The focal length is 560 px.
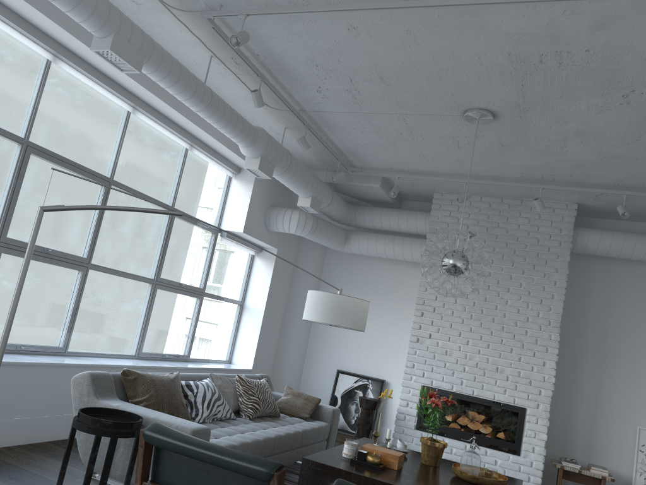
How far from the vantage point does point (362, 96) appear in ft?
15.6

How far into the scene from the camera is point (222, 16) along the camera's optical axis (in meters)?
3.79

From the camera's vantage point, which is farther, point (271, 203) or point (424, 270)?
point (271, 203)

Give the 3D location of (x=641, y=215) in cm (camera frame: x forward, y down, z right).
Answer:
(643, -31, 366)

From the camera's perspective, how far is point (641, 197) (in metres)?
5.84

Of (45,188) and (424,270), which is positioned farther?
(45,188)

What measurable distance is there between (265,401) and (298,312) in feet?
9.96

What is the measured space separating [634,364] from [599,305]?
743 mm

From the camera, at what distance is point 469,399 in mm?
6382

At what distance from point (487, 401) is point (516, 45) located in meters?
4.14

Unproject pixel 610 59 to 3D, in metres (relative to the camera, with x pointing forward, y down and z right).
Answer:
(3.52, -1.15, 1.81)

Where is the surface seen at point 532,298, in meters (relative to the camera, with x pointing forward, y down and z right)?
(6.37, 0.64, 2.38)

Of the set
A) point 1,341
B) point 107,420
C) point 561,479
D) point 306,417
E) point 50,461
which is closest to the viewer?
point 1,341

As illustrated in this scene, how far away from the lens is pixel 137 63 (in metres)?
3.71

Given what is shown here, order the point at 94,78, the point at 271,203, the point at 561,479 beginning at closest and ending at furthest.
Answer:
the point at 94,78, the point at 561,479, the point at 271,203

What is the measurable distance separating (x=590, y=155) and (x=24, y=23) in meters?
4.71

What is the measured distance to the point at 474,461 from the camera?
396 centimetres

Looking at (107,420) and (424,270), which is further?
(424,270)

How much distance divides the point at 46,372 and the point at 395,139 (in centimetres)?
372

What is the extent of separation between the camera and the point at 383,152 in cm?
606

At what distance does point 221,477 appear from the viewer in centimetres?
223

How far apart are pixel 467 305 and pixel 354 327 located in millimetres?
3355

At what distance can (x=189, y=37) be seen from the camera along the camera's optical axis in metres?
4.35
